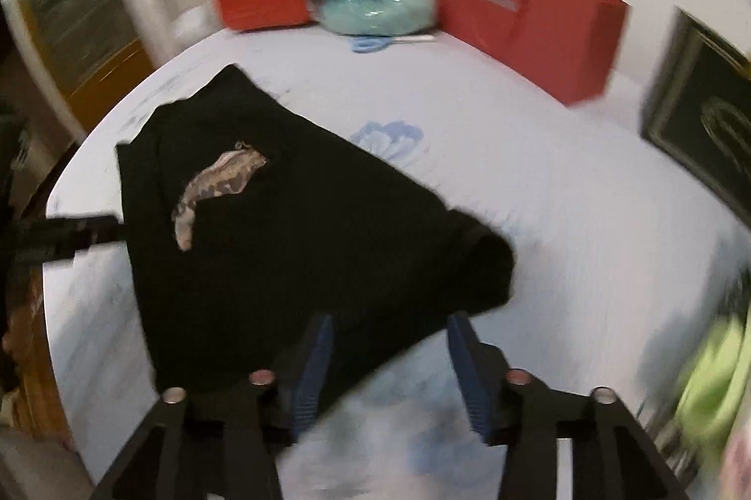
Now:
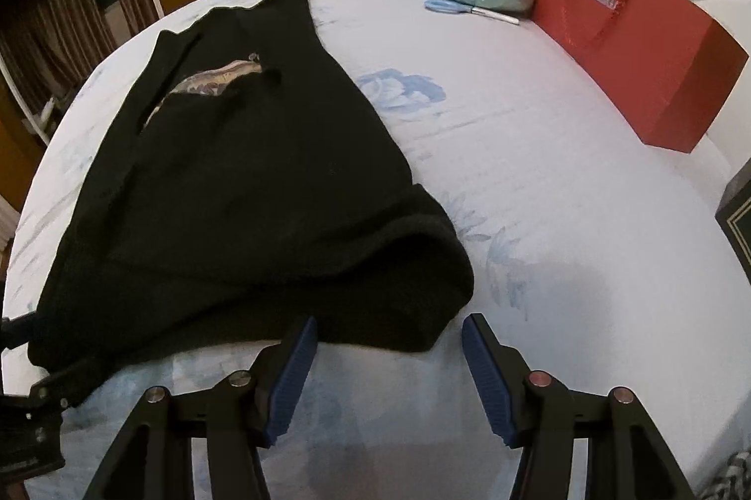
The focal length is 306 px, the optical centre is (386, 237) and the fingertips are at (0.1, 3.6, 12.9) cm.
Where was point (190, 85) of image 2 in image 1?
[200, 189]
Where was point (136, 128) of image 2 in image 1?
[173, 243]
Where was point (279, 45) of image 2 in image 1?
[260, 128]
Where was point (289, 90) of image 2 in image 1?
[302, 166]
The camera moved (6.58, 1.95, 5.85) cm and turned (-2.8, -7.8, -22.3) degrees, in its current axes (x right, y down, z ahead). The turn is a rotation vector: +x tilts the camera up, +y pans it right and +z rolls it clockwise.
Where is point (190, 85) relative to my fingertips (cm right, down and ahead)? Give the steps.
In image 1: (200, 189)
Lens distortion: too large to triangulate
Depth by eye ≈ 21.0 cm
Right of the camera ≈ -17.8 cm
Down from the camera ≈ -13.8 cm
Offset = (right, down, depth) - fingertips = (-17.8, -13.8, 21.0) - (0.1, 3.6, 12.9) = (-17.9, -17.4, 8.1) cm
Would closing now pinch that exact spot? no
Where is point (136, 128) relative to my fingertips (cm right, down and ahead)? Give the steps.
In image 1: (173, 243)
Lens distortion: too large to triangulate
Depth by eye ≈ 19.0 cm
Right of the camera ≈ -22.2 cm
Down from the camera ≈ -9.7 cm
Offset = (right, down, depth) - fingertips = (-22.2, -9.7, 19.0) - (0.1, 3.6, 12.9) = (-22.3, -13.3, 6.1) cm
Would closing now pinch that exact spot? no
